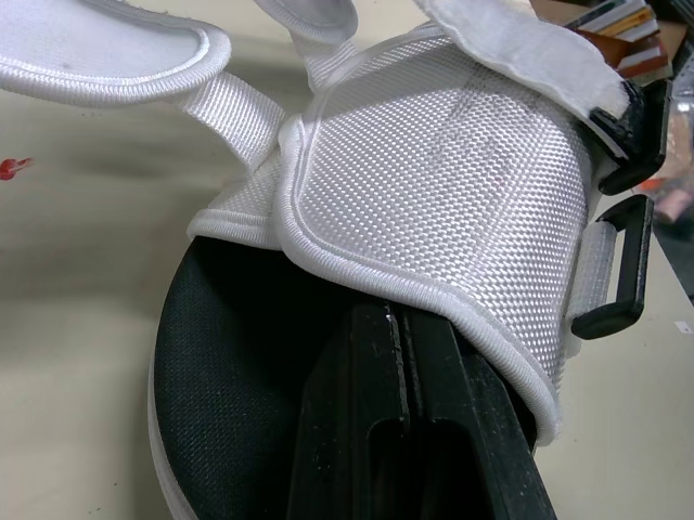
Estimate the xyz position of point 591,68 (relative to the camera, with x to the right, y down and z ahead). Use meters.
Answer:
(0.058, -0.046, 0.102)

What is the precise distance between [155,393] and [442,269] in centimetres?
6.8

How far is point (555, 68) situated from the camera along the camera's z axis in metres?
0.10

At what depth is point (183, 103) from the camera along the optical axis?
0.335 ft

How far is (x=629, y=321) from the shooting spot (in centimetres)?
8.3

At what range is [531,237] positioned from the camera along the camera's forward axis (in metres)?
0.09

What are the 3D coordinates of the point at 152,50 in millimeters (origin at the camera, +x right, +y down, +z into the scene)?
(-45, -48, 96)

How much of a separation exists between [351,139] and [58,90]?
59mm

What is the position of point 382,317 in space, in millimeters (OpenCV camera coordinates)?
(6, 10, 74)

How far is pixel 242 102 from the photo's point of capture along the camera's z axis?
11.2 centimetres

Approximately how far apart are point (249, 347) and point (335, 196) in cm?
4.0

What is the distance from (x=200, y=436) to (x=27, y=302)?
0.205 ft

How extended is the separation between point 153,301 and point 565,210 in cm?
10.8

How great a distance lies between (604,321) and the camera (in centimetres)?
8.5

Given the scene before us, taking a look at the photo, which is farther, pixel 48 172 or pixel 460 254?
pixel 48 172

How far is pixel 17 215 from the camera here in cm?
13.0

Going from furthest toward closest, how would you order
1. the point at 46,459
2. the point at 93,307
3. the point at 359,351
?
the point at 93,307 > the point at 46,459 > the point at 359,351

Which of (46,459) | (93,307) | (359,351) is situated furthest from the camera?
(93,307)

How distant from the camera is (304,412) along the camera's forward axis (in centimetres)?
6.3

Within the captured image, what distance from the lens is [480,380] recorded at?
0.217 ft

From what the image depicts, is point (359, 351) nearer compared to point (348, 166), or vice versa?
point (359, 351)

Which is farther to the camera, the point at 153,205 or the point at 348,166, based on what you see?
the point at 153,205

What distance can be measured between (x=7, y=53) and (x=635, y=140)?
0.13m
